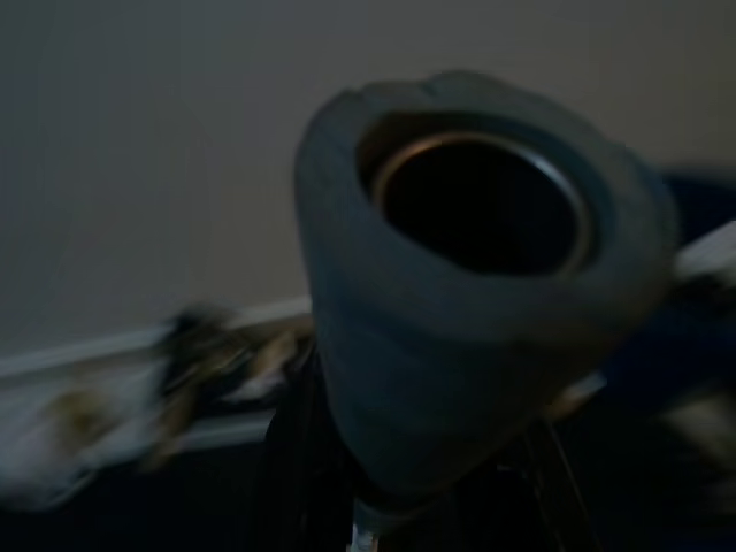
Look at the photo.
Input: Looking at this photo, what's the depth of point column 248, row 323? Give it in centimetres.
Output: roughly 73.3 cm
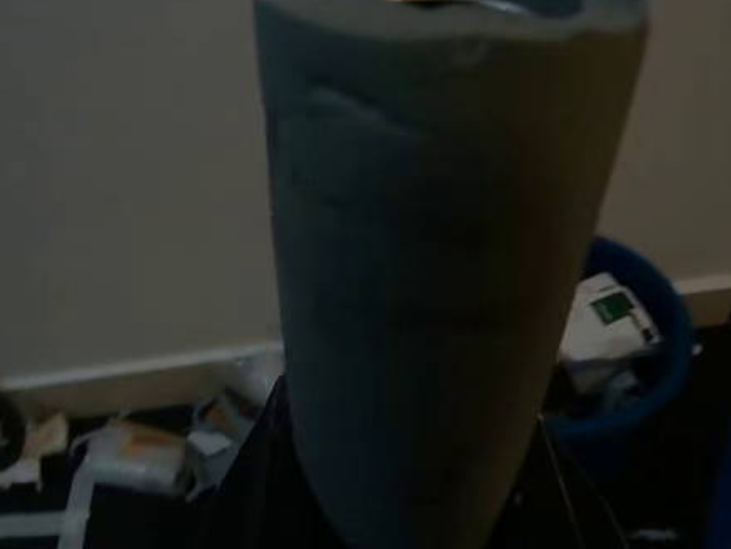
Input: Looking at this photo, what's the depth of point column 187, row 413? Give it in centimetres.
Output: roughly 87.9 cm
